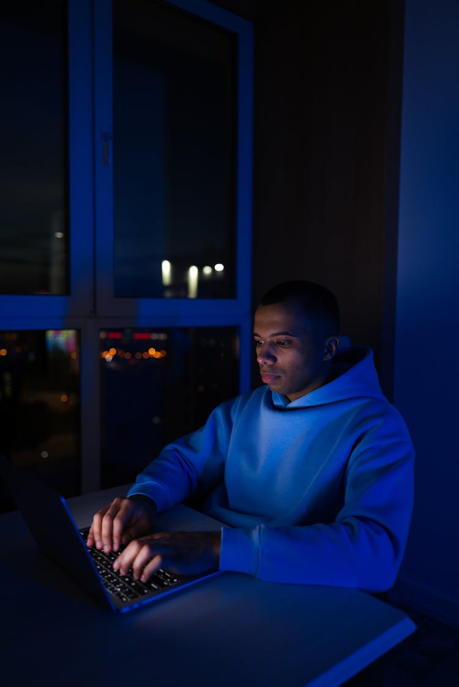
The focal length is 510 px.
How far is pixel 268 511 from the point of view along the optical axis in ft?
4.55

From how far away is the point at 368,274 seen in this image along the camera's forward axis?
7.29ft

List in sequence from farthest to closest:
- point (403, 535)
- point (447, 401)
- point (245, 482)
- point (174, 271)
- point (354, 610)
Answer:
point (174, 271) > point (447, 401) > point (245, 482) > point (403, 535) > point (354, 610)

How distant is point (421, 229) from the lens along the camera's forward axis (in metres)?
2.10

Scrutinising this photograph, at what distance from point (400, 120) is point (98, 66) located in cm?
131

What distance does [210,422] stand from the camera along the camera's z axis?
5.41ft

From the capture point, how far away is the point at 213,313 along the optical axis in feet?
8.50

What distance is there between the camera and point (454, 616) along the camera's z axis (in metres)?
2.06

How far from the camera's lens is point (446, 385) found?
2064 millimetres

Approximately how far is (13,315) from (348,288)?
4.68 feet

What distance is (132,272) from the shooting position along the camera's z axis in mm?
2432

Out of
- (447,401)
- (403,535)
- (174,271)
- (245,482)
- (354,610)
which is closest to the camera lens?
(354,610)

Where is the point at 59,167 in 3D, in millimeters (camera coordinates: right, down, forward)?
(-736, -762, 2201)

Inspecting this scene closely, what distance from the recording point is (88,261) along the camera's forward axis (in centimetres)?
222

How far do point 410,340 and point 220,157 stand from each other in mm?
1383

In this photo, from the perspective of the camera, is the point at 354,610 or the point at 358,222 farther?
the point at 358,222

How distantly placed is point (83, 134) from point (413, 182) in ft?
4.62

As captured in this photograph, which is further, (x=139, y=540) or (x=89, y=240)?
(x=89, y=240)

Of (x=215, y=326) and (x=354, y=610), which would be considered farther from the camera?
(x=215, y=326)

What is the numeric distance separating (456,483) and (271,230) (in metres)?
1.47

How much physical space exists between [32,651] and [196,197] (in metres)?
2.23

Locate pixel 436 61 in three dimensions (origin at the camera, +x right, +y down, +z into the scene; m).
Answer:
(0.83, -1.12, 2.03)

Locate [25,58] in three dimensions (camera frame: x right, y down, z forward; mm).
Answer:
(-852, -1189, 2129)
